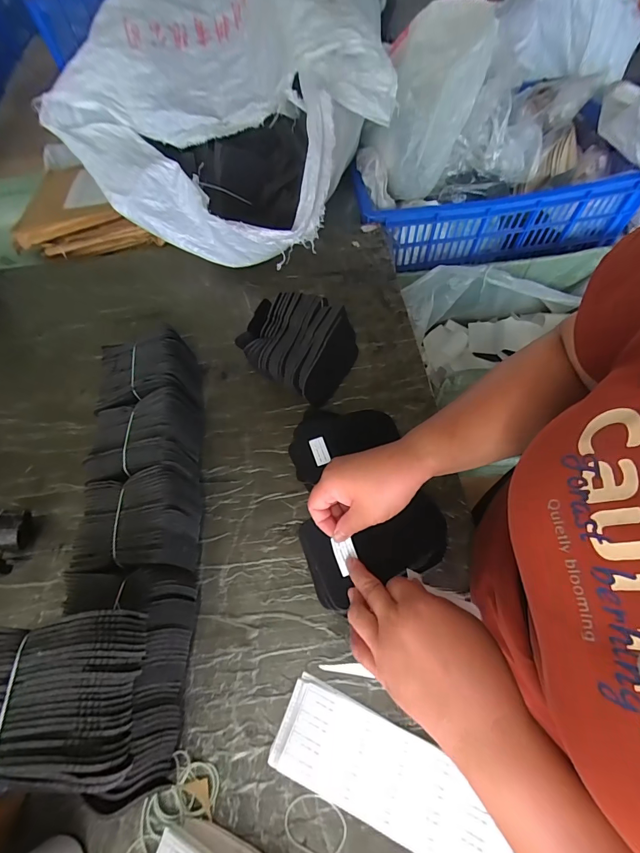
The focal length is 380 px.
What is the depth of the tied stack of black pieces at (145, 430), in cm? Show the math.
Edges: (94, 435), (204, 435)
Real size ≈ 16.1 cm
Apparent size = 204 - 94 = 110 px
Depth = focal length × real size / apparent size = 380 × 16.1 / 110 = 55.6 cm
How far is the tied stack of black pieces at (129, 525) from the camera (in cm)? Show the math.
Edges: (79, 524), (202, 523)
Real size ≈ 16.2 cm
Apparent size = √((202 - 79)² + (524 - 523)²) = 123 px
Depth = focal length × real size / apparent size = 380 × 16.2 / 123 = 50.0 cm
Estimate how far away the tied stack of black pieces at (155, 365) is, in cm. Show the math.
Edges: (102, 372), (202, 372)
Real size ≈ 15.8 cm
Apparent size = 202 - 102 = 100 px
Depth = focal length × real size / apparent size = 380 × 15.8 / 100 = 60.0 cm
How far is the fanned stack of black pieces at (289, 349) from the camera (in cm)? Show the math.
Edges: (256, 308), (351, 370)
Real size ≈ 18.6 cm
Apparent size = √((351 - 256)² + (370 - 308)²) = 113 px
Depth = focal length × real size / apparent size = 380 × 18.6 / 113 = 62.5 cm
